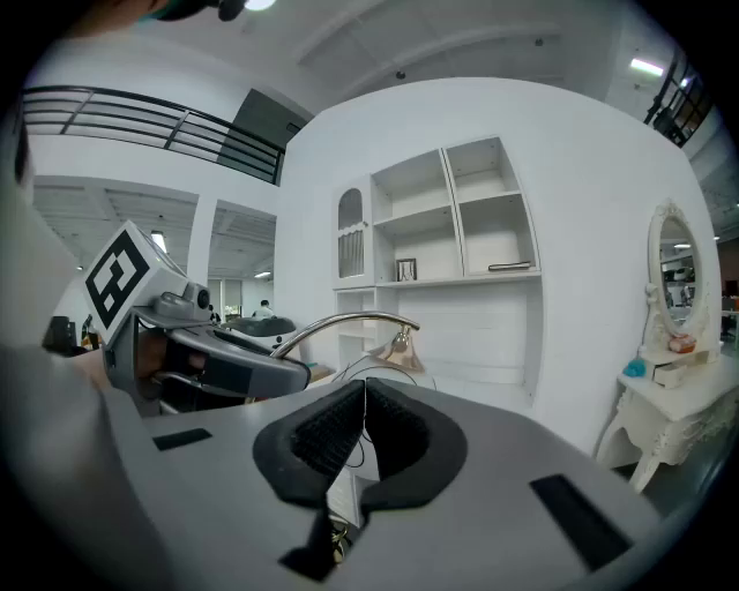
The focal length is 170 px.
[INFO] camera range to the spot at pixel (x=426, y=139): 37.2 inches
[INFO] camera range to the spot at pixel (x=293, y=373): 4.8 inches
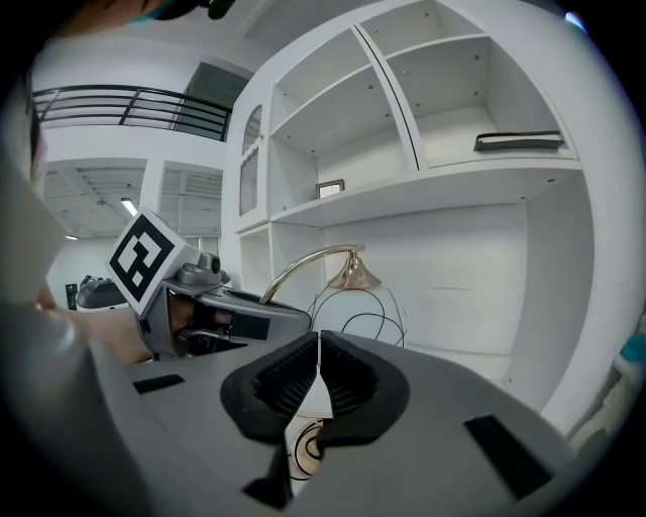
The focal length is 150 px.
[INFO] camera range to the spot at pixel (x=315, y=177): 24.1 inches
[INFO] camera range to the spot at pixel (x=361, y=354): 2.7 inches
